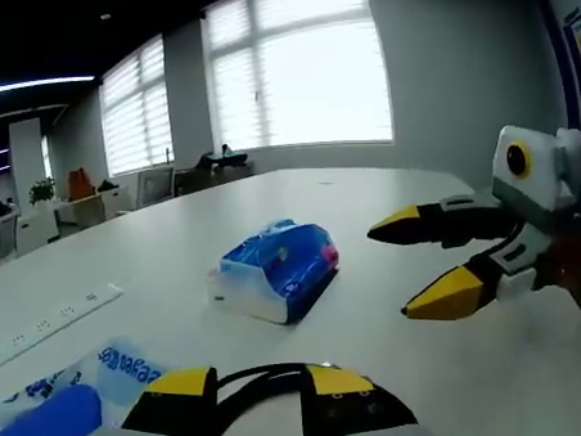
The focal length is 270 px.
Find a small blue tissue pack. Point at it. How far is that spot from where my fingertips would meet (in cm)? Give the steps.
Where the fingertips would meet: pixel (260, 346), depth: about 12.4 cm
Small blue tissue pack: pixel (274, 275), depth: about 25.1 cm
Forward = object depth - fingertip depth = 25.1 - 12.4 = 12.7 cm
Right of the fingertips: about 1.0 cm
Down from the fingertips: about -1.9 cm
Total distance = sqrt(forward^2 + right^2 + down^2) = sqrt(12.7^2 + 1.0^2 + (-1.9)^2) = 12.9 cm
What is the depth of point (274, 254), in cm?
26.8
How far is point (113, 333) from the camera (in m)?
0.244
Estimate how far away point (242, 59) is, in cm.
220.6
